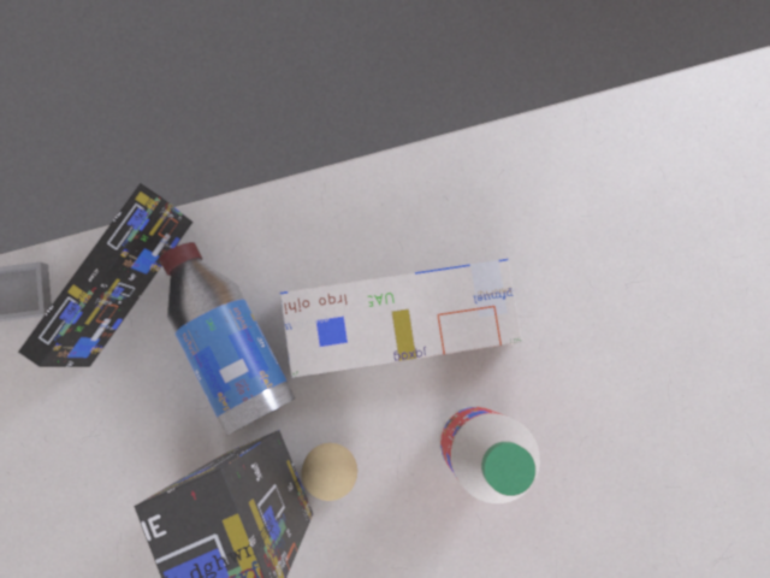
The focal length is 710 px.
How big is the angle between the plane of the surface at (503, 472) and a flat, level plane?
0 deg
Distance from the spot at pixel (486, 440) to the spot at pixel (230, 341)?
198 mm
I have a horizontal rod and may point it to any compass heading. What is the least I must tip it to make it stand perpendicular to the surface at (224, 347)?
82 deg
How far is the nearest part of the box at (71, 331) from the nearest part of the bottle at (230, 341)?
5 mm
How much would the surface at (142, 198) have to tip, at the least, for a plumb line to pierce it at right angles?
0 deg
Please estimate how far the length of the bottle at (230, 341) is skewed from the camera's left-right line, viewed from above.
62 deg
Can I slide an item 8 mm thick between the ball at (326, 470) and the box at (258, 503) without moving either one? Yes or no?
no
